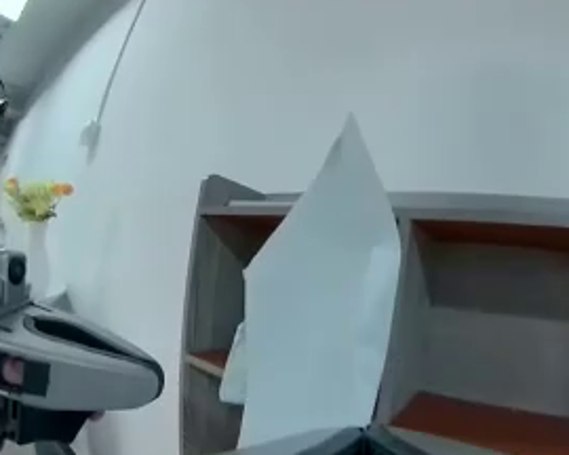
Let me know the depth of the spot at (237, 135). 712 millimeters from the camera.
Nearer to camera: the spot at (557, 394), or the spot at (159, 93)? Going with the spot at (557, 394).
Give the depth of the spot at (323, 445) relative to the camera. It's roughly 87 millimeters from the lens.
What's the depth to the spot at (521, 304)? About 311 millimeters.
